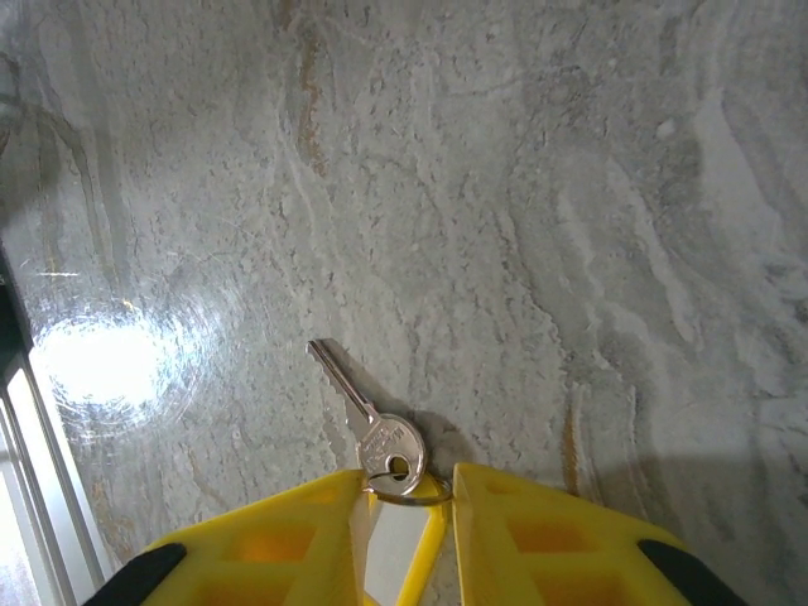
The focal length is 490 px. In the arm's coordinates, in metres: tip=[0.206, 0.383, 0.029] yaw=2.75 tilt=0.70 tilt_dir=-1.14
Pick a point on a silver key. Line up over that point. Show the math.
Silver key: at (376, 429)
Going straight down, the gripper lands at: (439, 472)
Error right in the image ≈ -0.016 m
Error up in the image ≈ 0.007 m
Image right, in the arm's axes = (cos(yaw), sin(yaw)) = (cos(2.75), sin(2.75)) = (-0.924, 0.382)
Image up, in the arm's axes = (-sin(yaw), cos(yaw)) = (-0.382, -0.924)
Move = error right · image right + error up · image up = -0.016 · (-0.924, 0.382) + 0.007 · (-0.382, -0.924) = (0.012, -0.013) m
New position = tip + move = (0.206, 0.383) + (0.012, -0.013) = (0.218, 0.370) m
Length of the move = √(0.012² + (-0.013)²) = 0.018 m
Lined up before the move (within 0.02 m)? 0.018 < 0.02, so yes
